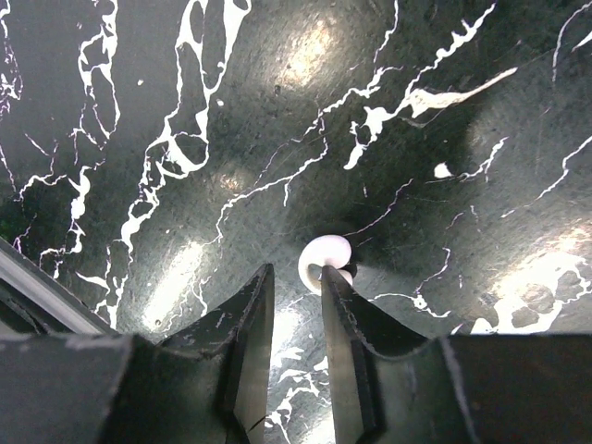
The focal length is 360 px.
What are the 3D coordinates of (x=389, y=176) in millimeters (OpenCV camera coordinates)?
(35, -19, 140)

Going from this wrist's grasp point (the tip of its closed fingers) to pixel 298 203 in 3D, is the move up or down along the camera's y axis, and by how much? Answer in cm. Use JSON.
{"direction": "up", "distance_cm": 2.9}

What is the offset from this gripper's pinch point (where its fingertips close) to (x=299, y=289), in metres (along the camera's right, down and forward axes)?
(0.002, 0.011, 0.024)

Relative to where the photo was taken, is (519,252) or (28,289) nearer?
(519,252)

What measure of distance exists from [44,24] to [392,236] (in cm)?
18.0

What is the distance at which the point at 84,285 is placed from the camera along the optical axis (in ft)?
0.724

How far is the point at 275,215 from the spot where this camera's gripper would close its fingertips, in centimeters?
2.9

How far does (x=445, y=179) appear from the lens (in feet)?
0.442

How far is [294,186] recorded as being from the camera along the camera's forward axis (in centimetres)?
15.4

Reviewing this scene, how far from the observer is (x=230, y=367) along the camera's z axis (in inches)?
2.56

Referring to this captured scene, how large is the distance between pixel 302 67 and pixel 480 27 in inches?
2.38

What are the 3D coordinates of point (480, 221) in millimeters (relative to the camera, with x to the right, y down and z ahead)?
(68, -2, 136)

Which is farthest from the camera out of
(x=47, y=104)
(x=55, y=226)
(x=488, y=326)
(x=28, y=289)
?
(x=28, y=289)

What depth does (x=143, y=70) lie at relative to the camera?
6.10 inches

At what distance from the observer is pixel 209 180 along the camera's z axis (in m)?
0.166

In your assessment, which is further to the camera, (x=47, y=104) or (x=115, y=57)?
(x=47, y=104)

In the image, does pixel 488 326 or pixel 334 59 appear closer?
pixel 334 59

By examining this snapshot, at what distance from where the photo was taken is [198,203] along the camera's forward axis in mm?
172

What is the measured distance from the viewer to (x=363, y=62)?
12.8 centimetres

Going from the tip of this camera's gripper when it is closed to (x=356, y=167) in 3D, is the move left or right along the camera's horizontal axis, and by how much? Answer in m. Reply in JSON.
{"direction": "right", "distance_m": 0.024}

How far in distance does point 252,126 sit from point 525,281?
0.125 meters

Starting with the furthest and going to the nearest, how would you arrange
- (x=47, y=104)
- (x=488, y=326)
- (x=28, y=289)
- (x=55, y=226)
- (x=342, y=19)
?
(x=28, y=289) > (x=55, y=226) > (x=47, y=104) > (x=488, y=326) > (x=342, y=19)

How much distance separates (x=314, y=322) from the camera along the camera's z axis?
0.178 m

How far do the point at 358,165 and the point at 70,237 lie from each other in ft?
0.563

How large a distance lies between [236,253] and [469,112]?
116 mm

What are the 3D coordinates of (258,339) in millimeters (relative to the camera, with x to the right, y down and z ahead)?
(-11, 30, 96)

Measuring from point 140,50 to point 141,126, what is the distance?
0.032 m
